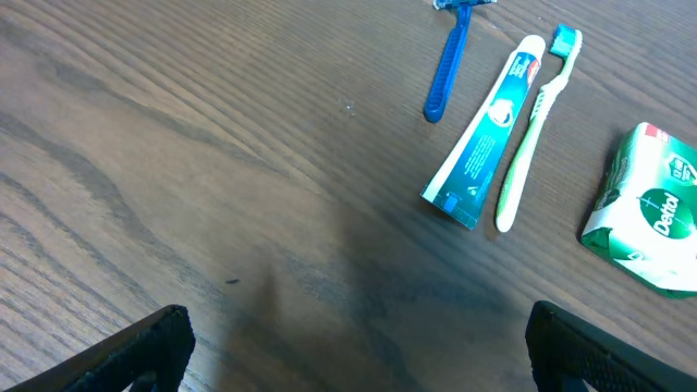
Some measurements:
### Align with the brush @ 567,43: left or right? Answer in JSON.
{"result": "right"}

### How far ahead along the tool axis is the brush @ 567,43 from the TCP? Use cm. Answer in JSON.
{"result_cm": 20.6}

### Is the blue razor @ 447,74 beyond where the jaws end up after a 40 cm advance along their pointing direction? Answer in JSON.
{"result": false}

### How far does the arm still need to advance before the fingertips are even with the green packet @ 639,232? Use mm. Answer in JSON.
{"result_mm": 78}

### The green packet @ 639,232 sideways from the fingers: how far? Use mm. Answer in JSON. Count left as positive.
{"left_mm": -144}

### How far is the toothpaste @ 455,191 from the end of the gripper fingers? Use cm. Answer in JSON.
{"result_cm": 11.5}

